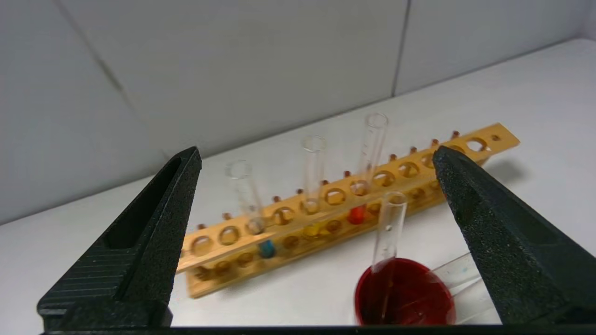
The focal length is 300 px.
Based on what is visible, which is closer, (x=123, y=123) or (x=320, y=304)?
(x=320, y=304)

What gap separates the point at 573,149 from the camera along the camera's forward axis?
0.421m

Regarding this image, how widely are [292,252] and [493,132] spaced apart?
0.277 m

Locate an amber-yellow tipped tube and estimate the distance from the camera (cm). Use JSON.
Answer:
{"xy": [312, 186], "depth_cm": 27.5}

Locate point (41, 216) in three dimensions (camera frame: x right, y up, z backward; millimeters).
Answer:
(-400, -81, -469)

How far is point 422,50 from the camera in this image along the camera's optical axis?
0.477 m

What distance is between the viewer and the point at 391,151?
1.507 ft

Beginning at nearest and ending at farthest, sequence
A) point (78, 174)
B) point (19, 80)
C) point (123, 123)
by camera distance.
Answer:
1. point (19, 80)
2. point (123, 123)
3. point (78, 174)

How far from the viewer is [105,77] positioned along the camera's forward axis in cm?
36.4

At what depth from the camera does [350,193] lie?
32.2 cm

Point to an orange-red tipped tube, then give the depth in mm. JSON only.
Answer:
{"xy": [367, 168], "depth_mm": 284}

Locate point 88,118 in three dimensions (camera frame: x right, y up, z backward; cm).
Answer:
(-27.3, 6.2, -39.4)

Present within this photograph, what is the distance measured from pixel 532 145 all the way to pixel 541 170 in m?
0.045

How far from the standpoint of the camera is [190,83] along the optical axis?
404mm

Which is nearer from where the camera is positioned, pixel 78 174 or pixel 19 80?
pixel 19 80

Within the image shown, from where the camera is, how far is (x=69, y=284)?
6.6cm

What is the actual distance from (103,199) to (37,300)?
0.499 feet

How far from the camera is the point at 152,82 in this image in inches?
15.20

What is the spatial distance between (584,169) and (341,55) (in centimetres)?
36.3
